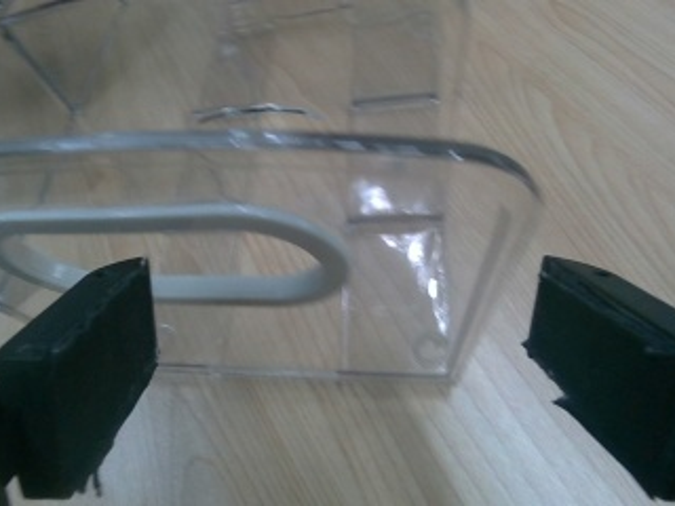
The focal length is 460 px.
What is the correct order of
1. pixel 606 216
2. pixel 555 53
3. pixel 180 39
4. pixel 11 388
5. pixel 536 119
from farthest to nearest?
pixel 180 39 > pixel 555 53 > pixel 536 119 > pixel 606 216 > pixel 11 388

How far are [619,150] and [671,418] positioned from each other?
20.2 cm

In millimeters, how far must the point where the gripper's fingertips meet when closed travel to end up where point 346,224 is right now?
119

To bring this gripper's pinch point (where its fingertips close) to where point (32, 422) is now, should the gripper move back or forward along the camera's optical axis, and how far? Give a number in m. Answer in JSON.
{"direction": "back", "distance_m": 0.054}

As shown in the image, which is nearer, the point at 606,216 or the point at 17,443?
the point at 17,443

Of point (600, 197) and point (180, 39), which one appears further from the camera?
point (180, 39)

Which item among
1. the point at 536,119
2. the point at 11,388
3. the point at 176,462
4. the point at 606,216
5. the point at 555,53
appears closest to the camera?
the point at 11,388

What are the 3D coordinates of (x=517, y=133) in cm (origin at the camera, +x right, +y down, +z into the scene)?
(9.3, -6.2, 24.4)

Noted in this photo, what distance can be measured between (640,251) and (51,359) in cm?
22.4

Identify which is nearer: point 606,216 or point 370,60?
point 606,216

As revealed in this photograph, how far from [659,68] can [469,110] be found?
100 mm

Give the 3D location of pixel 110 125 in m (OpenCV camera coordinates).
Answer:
(-0.149, -0.084, 0.289)

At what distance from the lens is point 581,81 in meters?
0.256

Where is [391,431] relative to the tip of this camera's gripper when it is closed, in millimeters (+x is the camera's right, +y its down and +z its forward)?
(21, 64, 69)

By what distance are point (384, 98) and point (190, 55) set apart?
144 mm

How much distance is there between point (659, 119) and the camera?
0.238 meters

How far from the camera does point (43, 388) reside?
0.189ft

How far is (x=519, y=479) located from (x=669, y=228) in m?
0.128

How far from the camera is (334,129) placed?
0.856ft

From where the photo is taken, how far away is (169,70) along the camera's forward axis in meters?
0.307

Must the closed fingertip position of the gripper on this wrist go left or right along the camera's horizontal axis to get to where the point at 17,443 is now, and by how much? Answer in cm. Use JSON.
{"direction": "left", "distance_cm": 4.4}

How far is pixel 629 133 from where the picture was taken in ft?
0.774

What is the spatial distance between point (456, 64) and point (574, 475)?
217 mm

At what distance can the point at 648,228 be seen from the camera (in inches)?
8.30

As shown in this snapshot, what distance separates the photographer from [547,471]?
0.170 meters

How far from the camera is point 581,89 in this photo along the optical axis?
25.3cm

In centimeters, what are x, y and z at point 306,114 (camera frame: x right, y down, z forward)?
(-1.8, -8.2, 26.9)
